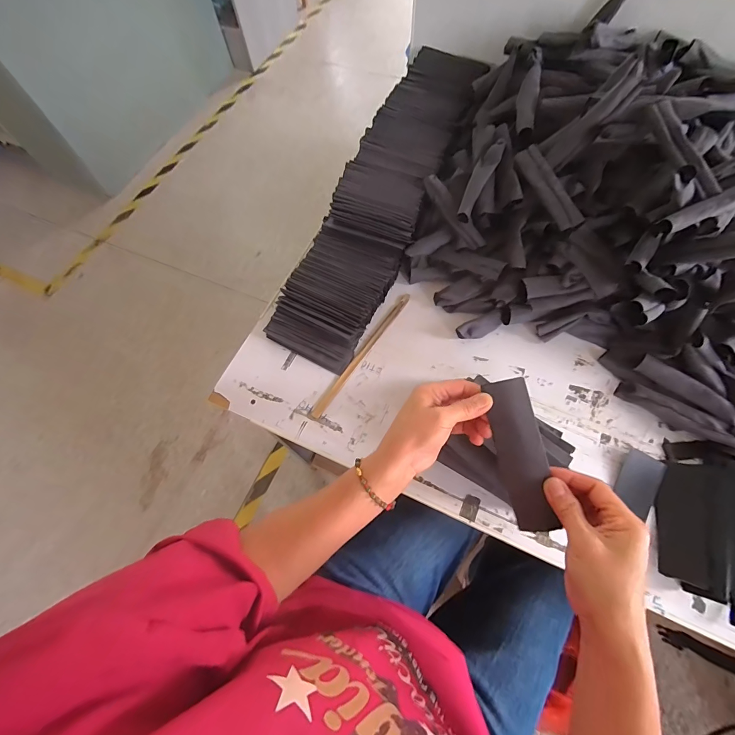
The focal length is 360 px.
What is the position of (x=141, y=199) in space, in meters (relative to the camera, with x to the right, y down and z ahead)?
(-1.178, -0.873, 1.860)

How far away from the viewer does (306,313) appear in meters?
0.594

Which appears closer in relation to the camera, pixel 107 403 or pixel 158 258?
pixel 107 403

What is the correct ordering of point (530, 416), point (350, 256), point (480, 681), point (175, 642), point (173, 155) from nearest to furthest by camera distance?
1. point (175, 642)
2. point (530, 416)
3. point (480, 681)
4. point (350, 256)
5. point (173, 155)

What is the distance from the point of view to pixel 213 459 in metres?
1.313

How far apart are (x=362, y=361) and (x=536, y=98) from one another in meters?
0.531

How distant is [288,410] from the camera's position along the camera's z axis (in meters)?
0.566

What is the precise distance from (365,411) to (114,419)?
1293mm

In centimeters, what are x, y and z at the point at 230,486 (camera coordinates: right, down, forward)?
(-48.8, 42.1, 126.8)

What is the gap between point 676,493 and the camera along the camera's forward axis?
0.490 meters

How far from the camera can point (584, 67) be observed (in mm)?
606

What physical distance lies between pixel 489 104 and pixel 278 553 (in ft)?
2.753

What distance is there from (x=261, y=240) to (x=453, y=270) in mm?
1433

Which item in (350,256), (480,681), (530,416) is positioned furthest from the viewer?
(350,256)

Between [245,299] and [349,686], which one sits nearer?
[349,686]

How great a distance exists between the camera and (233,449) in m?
1.320

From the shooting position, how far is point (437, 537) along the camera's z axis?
544 millimetres

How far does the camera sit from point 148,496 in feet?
4.131

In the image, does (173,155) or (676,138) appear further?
(173,155)

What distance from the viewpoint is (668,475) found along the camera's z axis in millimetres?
505

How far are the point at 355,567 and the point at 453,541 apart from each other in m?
0.161

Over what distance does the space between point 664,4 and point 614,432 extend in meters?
0.713

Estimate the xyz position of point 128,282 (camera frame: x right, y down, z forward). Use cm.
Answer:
(-109.9, -38.8, 164.0)
